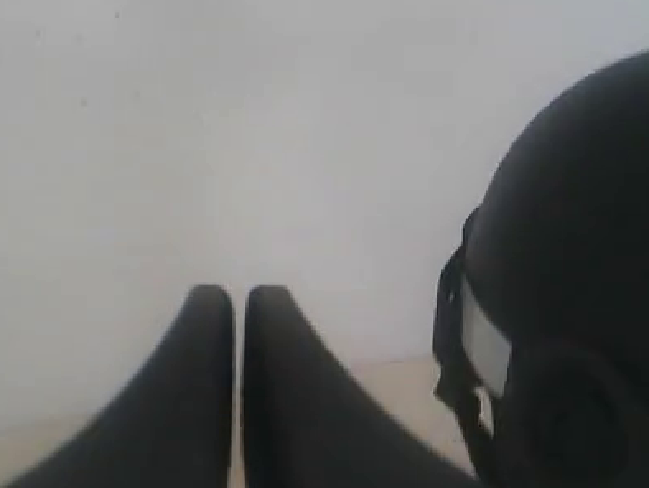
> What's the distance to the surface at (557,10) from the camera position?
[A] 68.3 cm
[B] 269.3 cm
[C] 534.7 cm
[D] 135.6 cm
A
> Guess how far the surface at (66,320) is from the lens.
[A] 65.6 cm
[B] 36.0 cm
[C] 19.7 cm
A
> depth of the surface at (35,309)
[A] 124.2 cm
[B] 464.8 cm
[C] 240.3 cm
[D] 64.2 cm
D
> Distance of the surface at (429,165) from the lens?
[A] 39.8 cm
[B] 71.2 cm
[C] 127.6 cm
B
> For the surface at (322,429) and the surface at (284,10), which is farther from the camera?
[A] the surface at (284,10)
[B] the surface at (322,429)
A
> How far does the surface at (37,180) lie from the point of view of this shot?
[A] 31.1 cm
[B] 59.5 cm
B
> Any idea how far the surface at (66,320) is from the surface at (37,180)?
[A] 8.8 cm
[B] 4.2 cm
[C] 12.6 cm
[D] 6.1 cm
C
